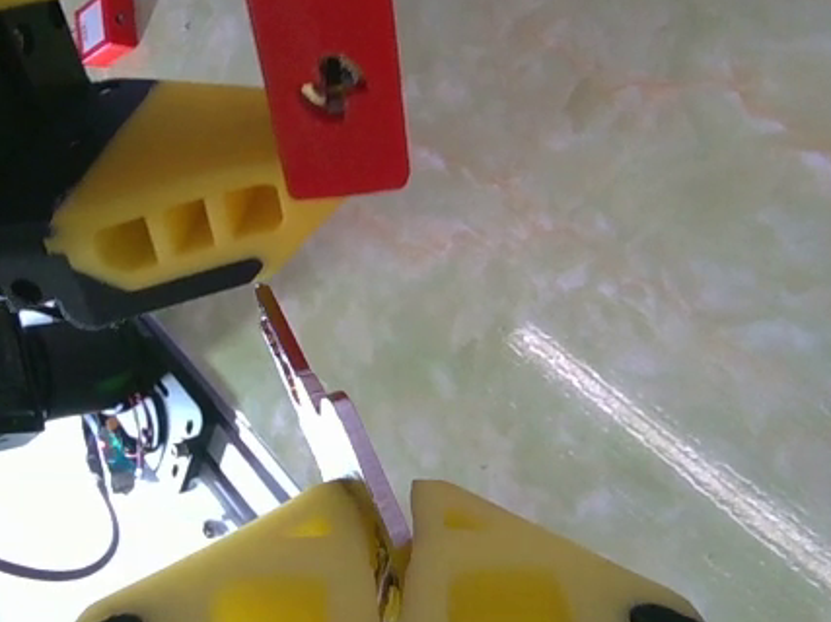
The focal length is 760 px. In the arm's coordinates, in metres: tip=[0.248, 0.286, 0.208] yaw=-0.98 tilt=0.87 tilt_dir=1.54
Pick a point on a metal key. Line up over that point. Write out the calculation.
Metal key: pixel (306, 383)
Spot straight below the gripper: (822, 352)
Error right in the image ≈ -0.010 m
Error up in the image ≈ 0.017 m (measured in the arm's xy plane; from this camera angle, the point appears below the landing spot)
Image right, in the arm's axes = (cos(yaw), sin(yaw)) = (cos(-0.98), sin(-0.98)) = (0.557, -0.830)
Image up, in the arm's axes = (-sin(yaw), cos(yaw)) = (0.830, 0.557)
Move = error right × image right + error up × image up = -0.010 × (0.557, -0.830) + 0.017 × (0.830, 0.557) = (0.009, 0.018) m
Goal = tip + move = (0.248, 0.286) + (0.009, 0.018) = (0.257, 0.304) m
Length of the move = √(0.009² + 0.018²) = 0.02012 m
Lined up before moving (within 0.02 m)? 0.02012 ≥ 0.02, so no
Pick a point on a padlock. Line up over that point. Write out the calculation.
Padlock: pixel (327, 72)
Spot straight below the gripper: (822, 352)
Error right in the image ≈ -0.018 m
Error up in the image ≈ 0.060 m
Image right, in the arm's axes = (cos(yaw), sin(yaw)) = (cos(-0.98), sin(-0.98)) = (0.557, -0.830)
Image up, in the arm's axes = (-sin(yaw), cos(yaw)) = (0.830, 0.557)
Move = error right × image right + error up × image up = -0.018 × (0.557, -0.830) + 0.060 × (0.830, 0.557) = (0.040, 0.048) m
Goal = tip + move = (0.248, 0.286) + (0.040, 0.048) = (0.288, 0.334) m
Length of the move = √(0.040² + 0.048²) = 0.062 m
Lined up before moving (within 0.02 m)? 0.062 ≥ 0.02, so no
